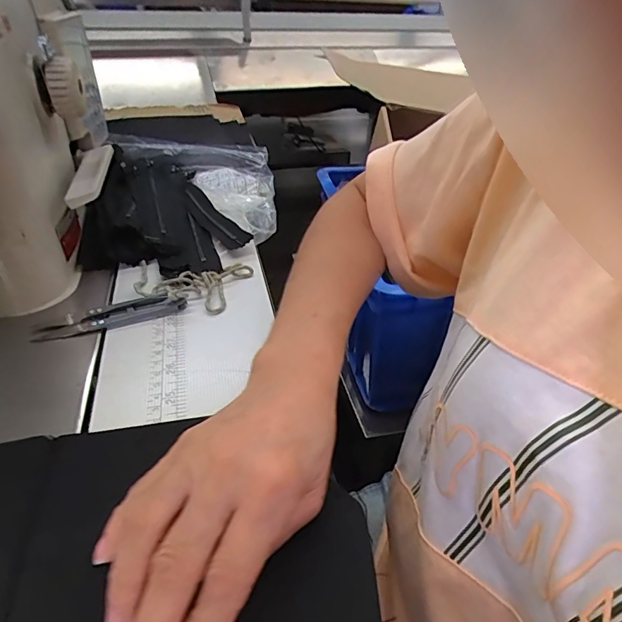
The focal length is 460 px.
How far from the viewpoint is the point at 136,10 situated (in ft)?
3.523

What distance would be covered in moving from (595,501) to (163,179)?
48.0 centimetres

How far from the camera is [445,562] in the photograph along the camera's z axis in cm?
23.1

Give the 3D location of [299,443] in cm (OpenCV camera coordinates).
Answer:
(-0.5, 5.9, 20.2)

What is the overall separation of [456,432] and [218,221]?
31.9 cm

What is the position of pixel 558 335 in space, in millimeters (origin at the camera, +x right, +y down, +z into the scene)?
(100, 10, 184)

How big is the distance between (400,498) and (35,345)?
26.1 centimetres

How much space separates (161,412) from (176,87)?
1.481 meters

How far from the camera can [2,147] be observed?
0.290 meters

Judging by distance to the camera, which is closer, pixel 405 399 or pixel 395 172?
pixel 395 172

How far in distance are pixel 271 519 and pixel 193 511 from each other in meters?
0.031

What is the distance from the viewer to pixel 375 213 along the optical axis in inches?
13.02

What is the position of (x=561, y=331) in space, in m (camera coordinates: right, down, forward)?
(0.101, 0.008, 0.184)

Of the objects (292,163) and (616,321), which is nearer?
(616,321)

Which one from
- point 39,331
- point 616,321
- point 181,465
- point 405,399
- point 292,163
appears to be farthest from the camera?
point 292,163

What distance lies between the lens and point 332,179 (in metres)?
0.733

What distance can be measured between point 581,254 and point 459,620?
18.8 centimetres

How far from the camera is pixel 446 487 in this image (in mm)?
228

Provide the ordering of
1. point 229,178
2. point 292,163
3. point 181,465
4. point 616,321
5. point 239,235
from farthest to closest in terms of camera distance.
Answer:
point 292,163
point 229,178
point 239,235
point 181,465
point 616,321

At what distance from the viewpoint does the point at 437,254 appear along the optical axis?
30.2 centimetres

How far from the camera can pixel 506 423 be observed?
19.1 centimetres

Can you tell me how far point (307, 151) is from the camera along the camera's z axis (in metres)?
2.557

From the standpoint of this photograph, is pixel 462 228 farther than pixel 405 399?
No
